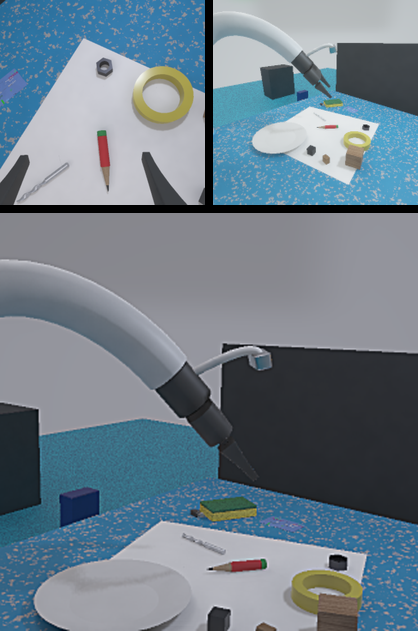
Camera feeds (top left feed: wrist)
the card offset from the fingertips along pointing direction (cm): 25.1
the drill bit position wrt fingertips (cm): left by 8.6, down by 16.4, forward by 11.1
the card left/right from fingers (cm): left by 18.9
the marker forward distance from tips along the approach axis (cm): 12.3
